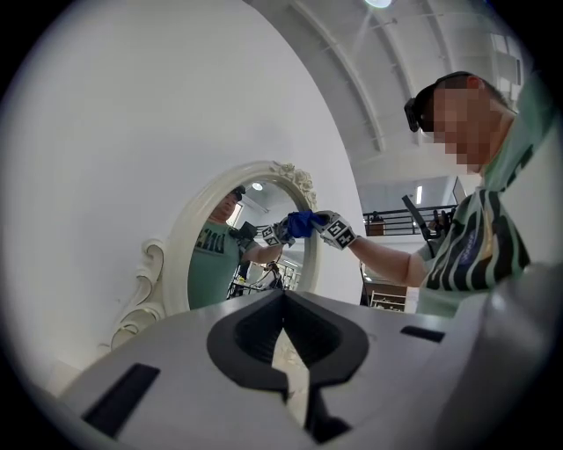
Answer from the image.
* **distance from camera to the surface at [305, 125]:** 66 centimetres
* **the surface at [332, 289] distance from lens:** 75 centimetres
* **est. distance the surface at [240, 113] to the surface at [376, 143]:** 539 centimetres
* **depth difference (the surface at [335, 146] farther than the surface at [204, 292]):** 81 centimetres
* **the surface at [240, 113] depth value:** 34 centimetres
